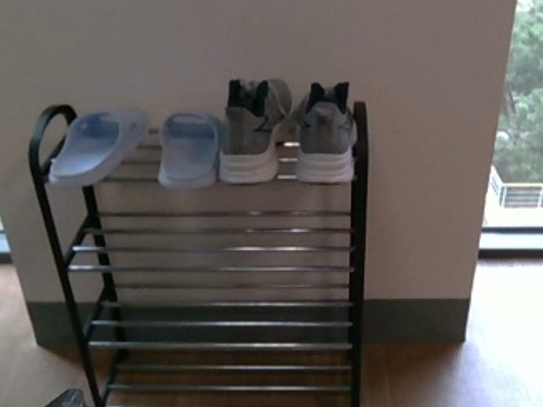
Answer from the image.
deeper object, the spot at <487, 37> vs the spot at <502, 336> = The spot at <502, 336>
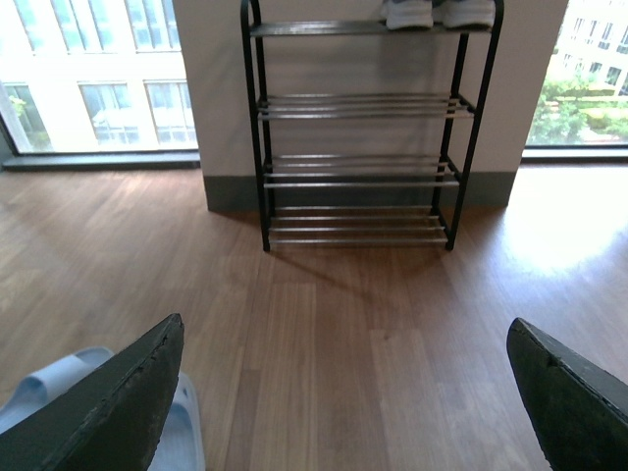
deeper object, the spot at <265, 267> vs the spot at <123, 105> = The spot at <123, 105>
